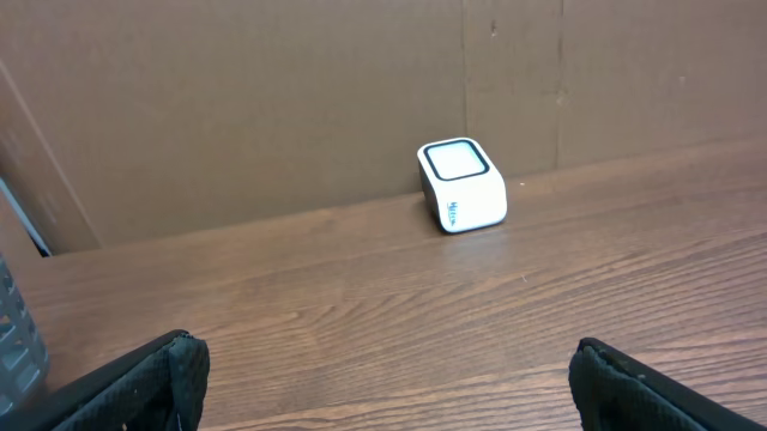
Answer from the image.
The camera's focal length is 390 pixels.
- By how much should the gripper move forward to bring its tips level with the grey plastic basket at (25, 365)? (Unit: inches)
- ~6.0 in
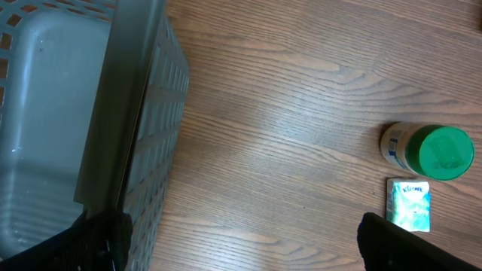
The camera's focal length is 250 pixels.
- By how much should the gripper move forward to bring its tips level with the grey plastic basket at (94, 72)? (Unit: inches)
- ~11.2 in
